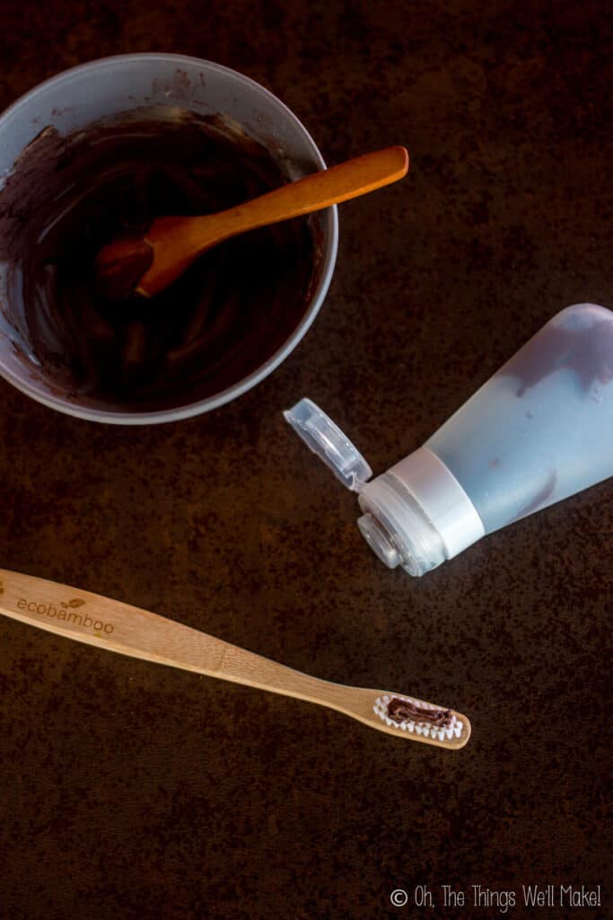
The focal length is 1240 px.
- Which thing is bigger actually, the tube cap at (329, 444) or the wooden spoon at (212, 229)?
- the wooden spoon
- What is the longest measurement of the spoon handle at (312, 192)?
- about 2.3in
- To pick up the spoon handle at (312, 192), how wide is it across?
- about 0.4in
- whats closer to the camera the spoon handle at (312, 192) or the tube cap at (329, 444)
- the spoon handle
